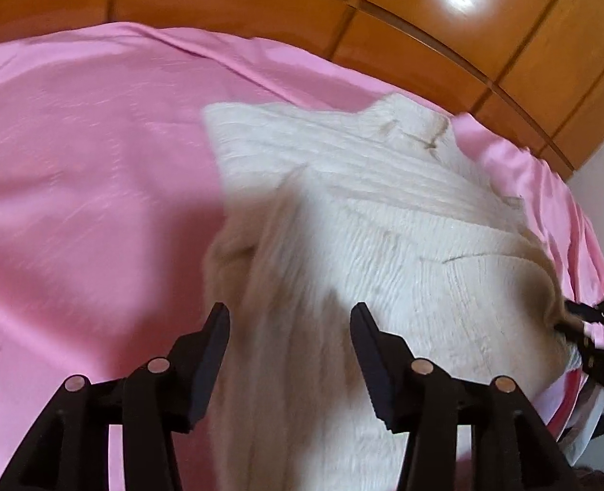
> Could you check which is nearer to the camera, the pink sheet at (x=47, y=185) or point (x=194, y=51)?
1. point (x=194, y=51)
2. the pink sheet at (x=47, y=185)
2
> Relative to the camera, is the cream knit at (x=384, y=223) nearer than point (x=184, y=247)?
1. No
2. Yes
1
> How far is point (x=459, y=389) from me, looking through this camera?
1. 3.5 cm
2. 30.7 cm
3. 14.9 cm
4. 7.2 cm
4
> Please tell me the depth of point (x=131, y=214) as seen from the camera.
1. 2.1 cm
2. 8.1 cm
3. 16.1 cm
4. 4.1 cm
3
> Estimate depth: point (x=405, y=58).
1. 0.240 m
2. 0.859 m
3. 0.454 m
3
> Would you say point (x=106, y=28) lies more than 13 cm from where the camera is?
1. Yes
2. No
1
